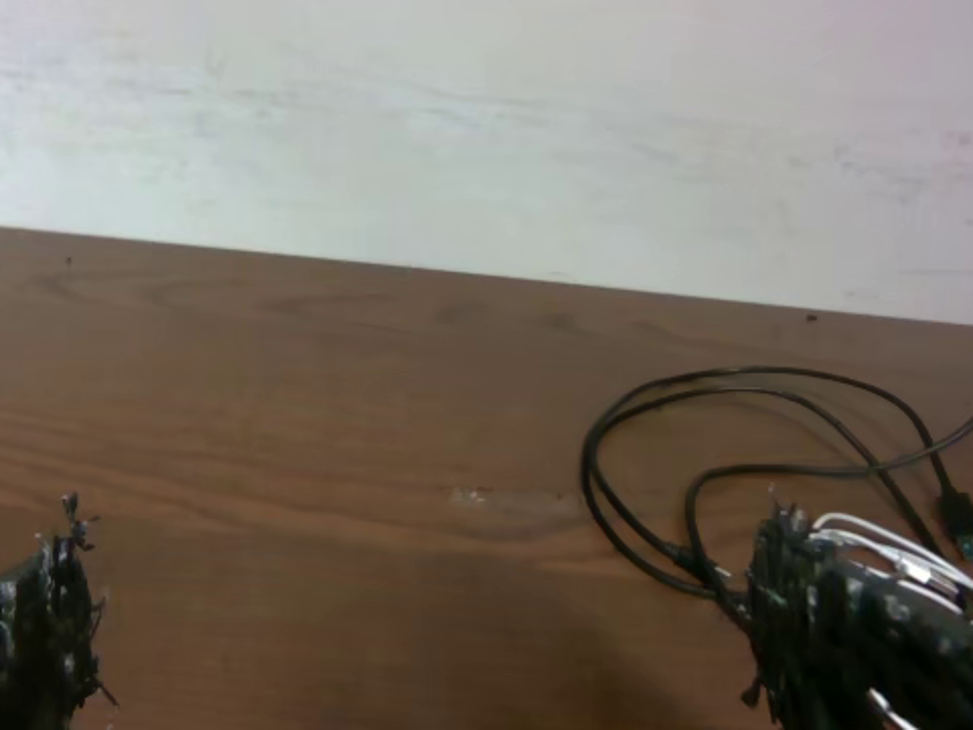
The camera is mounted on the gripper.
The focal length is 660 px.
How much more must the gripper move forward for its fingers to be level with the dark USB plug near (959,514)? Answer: ~0.223 m
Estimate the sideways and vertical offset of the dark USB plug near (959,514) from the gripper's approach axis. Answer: 0.304 m to the right / 0.154 m down
